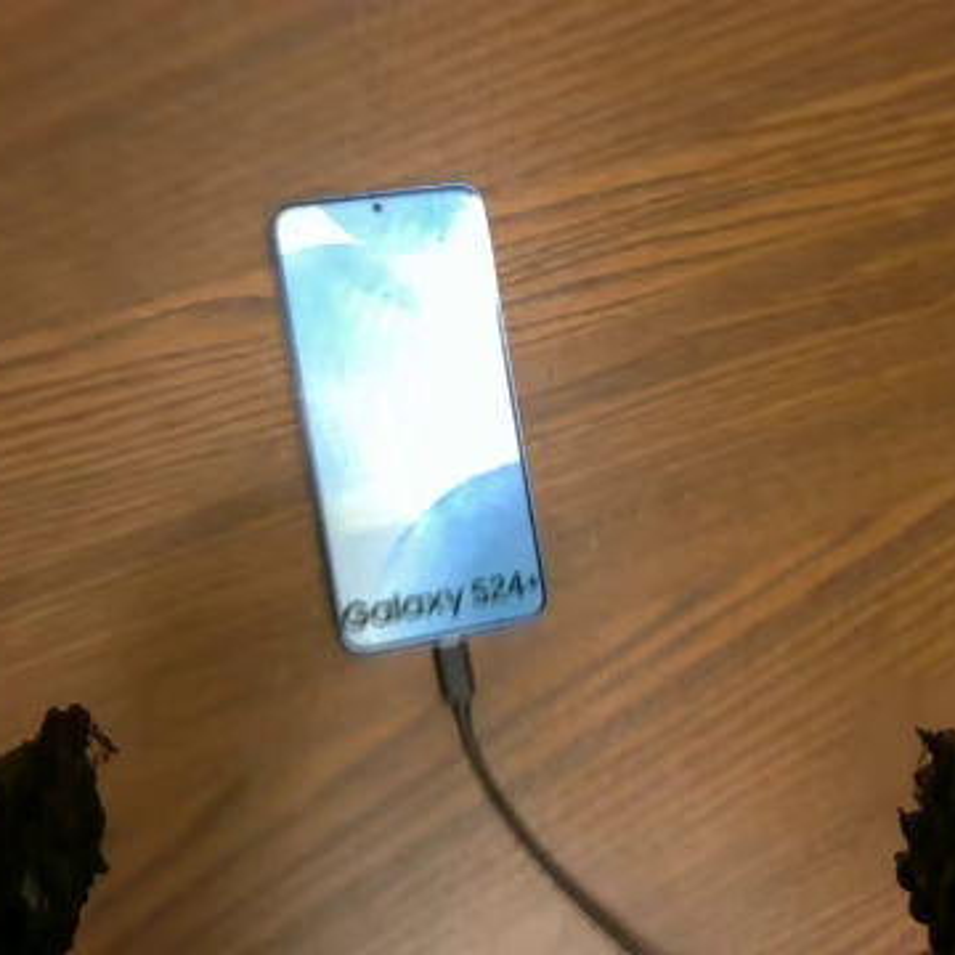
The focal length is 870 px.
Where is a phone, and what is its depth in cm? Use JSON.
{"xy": [388, 266], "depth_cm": 30.2}
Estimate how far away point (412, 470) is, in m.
0.303
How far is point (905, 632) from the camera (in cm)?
35.1
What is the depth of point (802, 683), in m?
0.341
